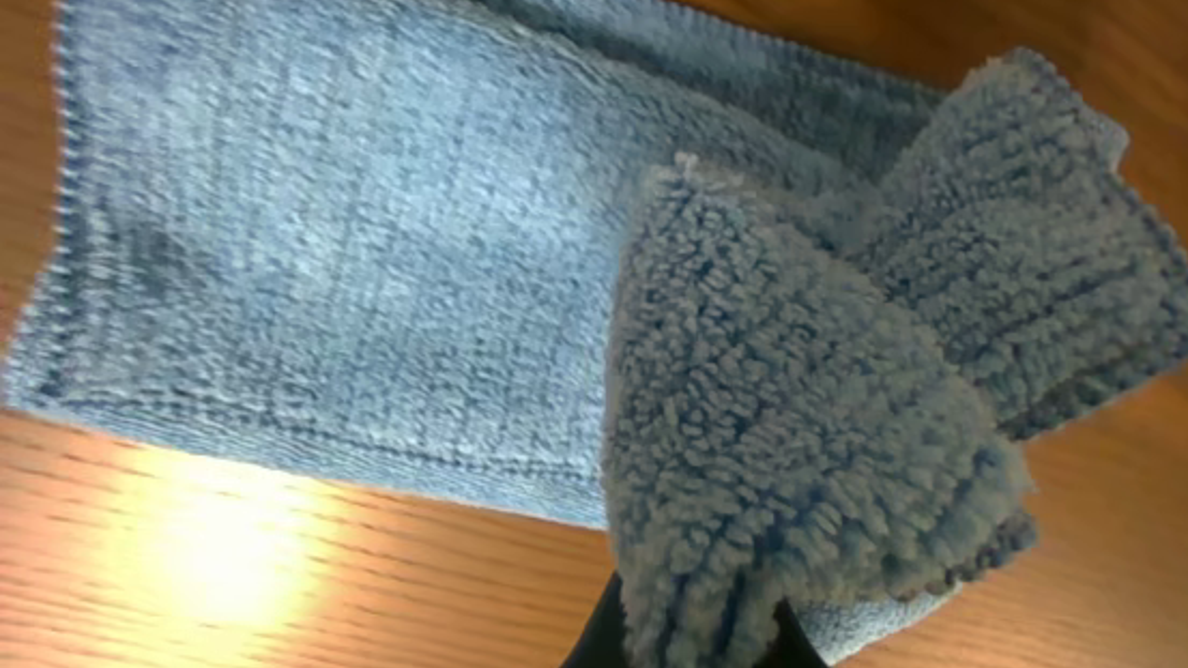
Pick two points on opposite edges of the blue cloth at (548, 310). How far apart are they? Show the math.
True size ≈ 17.8 cm
Edges: (62, 207), (1062, 420)
Size in pixels = √((1062 - 62)² + (420 - 207)²) = 1022 px
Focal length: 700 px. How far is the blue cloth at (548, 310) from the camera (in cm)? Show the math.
Distance from the camera = focal length · true size / size in pixels = 700 · 17.8 / 1022 = 12.2 cm
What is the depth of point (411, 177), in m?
0.136
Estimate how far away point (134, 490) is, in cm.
14.3
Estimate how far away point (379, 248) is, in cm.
13.8
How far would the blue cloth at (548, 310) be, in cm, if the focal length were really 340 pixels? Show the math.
Distance from the camera = focal length · true size / size in pixels = 340 · 17.8 / 1022 = 5.9 cm
